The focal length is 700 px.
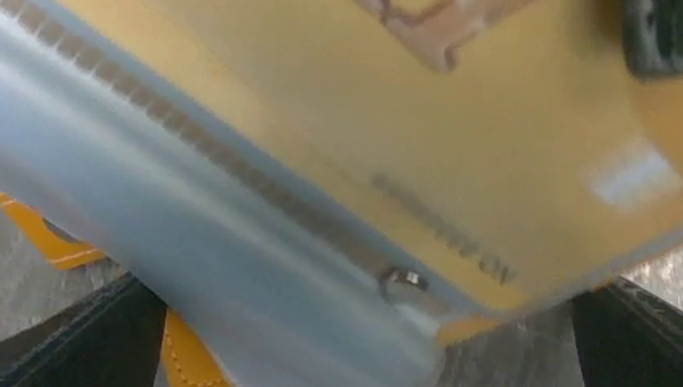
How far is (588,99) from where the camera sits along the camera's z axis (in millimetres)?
67

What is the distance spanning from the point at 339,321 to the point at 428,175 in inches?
0.96

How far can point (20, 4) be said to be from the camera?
0.221ft

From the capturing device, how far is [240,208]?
0.263ft

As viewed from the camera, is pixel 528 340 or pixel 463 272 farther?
pixel 528 340

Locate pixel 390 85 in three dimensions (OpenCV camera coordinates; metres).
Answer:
(0.005, -0.011, 0.068)

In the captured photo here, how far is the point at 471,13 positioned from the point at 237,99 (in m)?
0.03

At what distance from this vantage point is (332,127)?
0.07 metres

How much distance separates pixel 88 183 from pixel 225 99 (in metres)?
0.02

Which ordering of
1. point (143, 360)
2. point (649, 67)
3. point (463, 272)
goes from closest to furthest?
point (649, 67)
point (463, 272)
point (143, 360)

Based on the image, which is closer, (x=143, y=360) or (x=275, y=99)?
(x=275, y=99)

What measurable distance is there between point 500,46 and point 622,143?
0.056ft

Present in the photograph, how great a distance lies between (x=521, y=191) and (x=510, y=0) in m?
0.02

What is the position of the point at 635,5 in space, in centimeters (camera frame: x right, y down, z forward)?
(2.4, -1.5, 5.5)

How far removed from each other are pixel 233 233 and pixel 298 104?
0.74 inches

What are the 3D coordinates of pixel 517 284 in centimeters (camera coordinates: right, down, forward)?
(2.2, 1.1, 8.6)

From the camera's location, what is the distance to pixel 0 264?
17.0cm

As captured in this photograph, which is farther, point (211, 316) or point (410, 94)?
point (211, 316)

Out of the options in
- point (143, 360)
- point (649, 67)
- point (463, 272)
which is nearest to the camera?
point (649, 67)

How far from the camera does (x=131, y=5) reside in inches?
2.59

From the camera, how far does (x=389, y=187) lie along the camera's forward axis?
77 mm

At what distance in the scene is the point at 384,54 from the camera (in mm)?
66

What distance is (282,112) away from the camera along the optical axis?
0.07 metres
